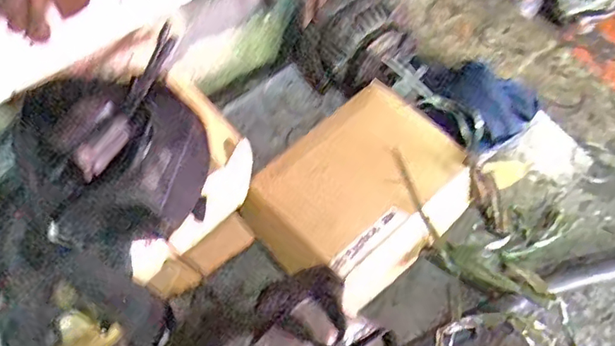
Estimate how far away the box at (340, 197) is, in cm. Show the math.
Edges: (283, 267), (437, 126)
Physical span ≈ 30.2 cm
Apparent span = √((437 - 283)² + (267 - 126)²) = 209 px
Focal length ≈ 560 px
Distance from the camera = focal length · physical span / apparent span = 560 · 30.2 / 209 = 80.9 cm
